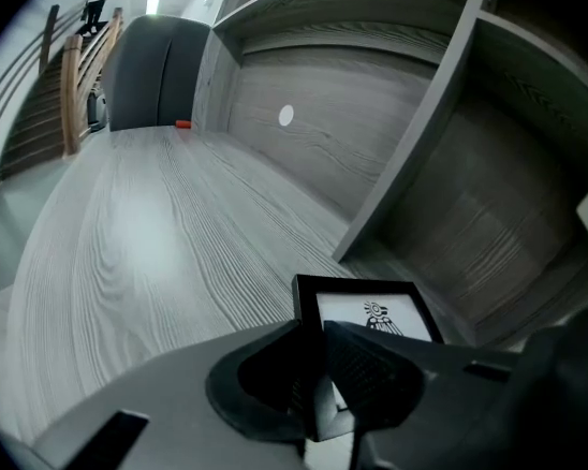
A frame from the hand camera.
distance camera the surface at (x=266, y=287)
0.130 m
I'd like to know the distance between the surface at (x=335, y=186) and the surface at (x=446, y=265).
0.234 m
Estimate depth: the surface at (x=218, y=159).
0.305 m
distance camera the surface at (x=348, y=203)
0.283 m
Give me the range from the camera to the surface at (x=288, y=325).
0.093 m
